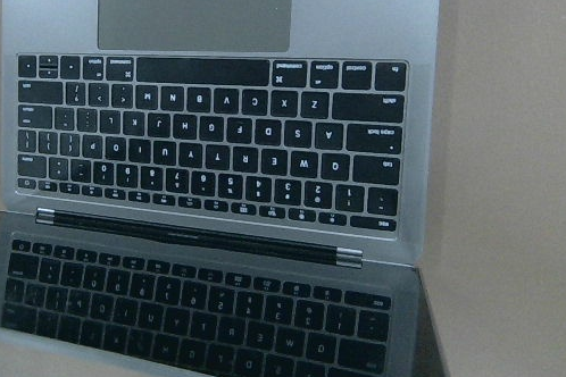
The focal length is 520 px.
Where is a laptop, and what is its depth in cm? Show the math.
Location: (217, 75)
Opposite edges: (3, 133), (427, 150)
Apparent span = √((427 - 3)² + (150 - 133)²) = 424 px
True span ≈ 30.3 cm
Depth = focal length × true span / apparent span = 520 × 30.3 / 424 = 37.2 cm
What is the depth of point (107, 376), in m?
0.399
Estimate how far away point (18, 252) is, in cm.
32.3
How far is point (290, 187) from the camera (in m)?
0.332
